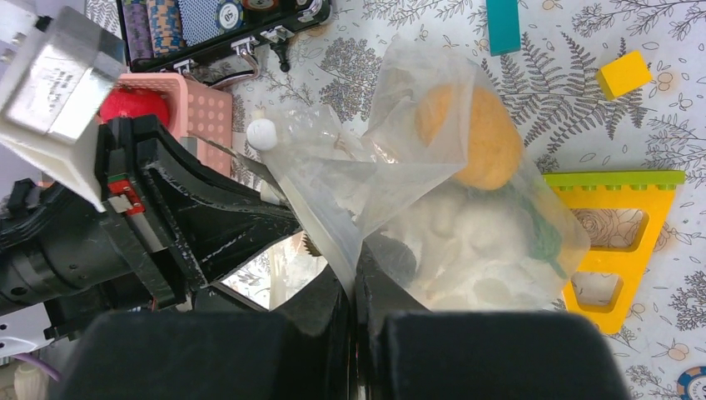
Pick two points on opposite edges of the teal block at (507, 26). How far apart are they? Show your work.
True size ≈ 2.5 cm
Edge pixels: (488, 28), (518, 25)
Size in the image = √((518 - 488)² + (28 - 25)²) = 30 px
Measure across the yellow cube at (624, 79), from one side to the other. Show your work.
True size ≈ 2.4 cm
Edge pixels: (616, 61), (630, 90)
Size in the image = √((630 - 616)² + (90 - 61)²) = 32 px
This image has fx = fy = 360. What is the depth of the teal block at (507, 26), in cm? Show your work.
Distance from the camera = focal length × true size / size in the image = 360 × 2.5 / 30 = 30.0 cm
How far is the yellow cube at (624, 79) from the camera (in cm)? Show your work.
Distance from the camera = focal length × true size / size in the image = 360 × 2.4 / 32 = 27.0 cm
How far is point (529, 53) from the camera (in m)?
0.31
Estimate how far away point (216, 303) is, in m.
0.50
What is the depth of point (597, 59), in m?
0.29
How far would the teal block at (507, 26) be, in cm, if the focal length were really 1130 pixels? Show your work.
Distance from the camera = focal length × true size / size in the image = 1130 × 2.5 / 30 = 94.2 cm
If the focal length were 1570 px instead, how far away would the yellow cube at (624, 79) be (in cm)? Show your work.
Distance from the camera = focal length × true size / size in the image = 1570 × 2.4 / 32 = 117.8 cm
